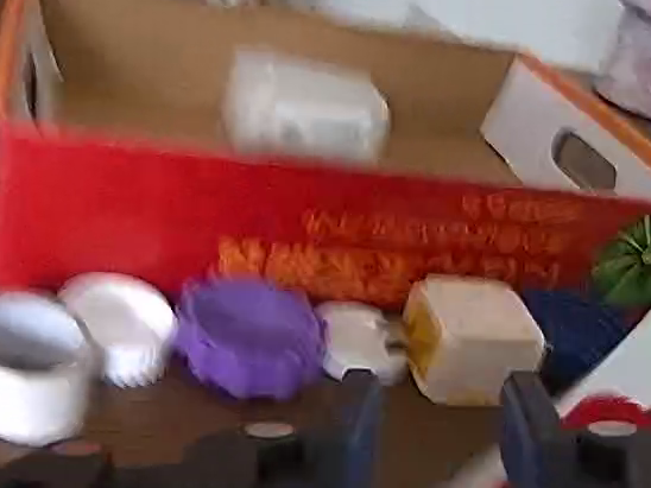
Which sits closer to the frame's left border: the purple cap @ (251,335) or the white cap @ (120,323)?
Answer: the white cap
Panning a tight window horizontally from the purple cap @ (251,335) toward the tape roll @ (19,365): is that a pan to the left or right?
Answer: left
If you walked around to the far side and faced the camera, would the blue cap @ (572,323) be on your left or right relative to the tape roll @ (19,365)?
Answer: left
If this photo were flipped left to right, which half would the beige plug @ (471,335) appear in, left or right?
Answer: left
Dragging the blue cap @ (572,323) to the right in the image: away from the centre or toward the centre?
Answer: away from the centre
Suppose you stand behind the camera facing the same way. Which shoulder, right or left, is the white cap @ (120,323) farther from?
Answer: right
